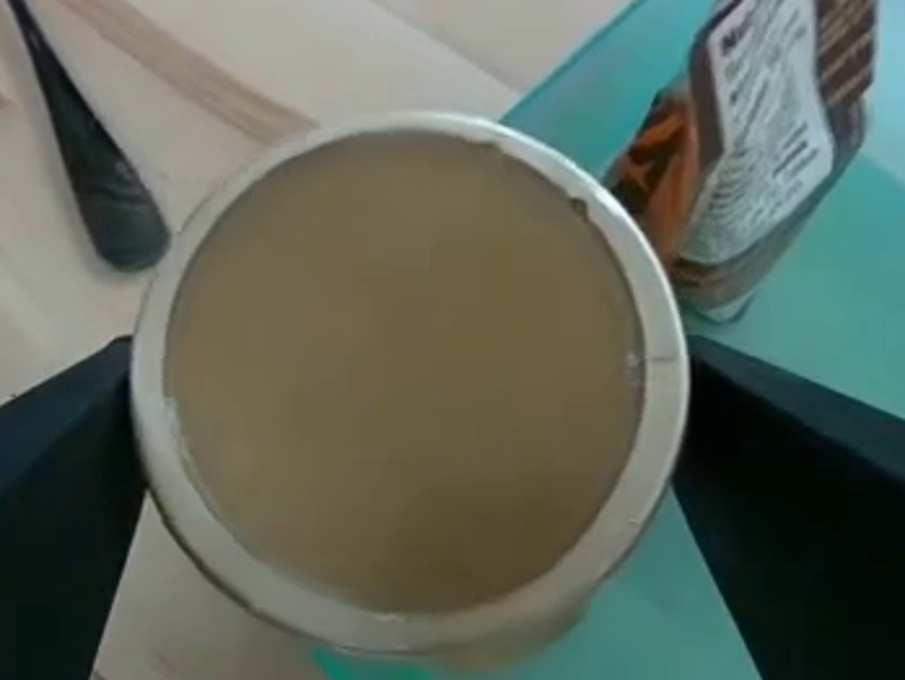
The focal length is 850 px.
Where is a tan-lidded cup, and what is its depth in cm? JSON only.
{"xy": [408, 385], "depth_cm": 9.0}
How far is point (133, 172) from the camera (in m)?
0.23
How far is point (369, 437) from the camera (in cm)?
8.9
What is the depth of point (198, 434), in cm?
8.8
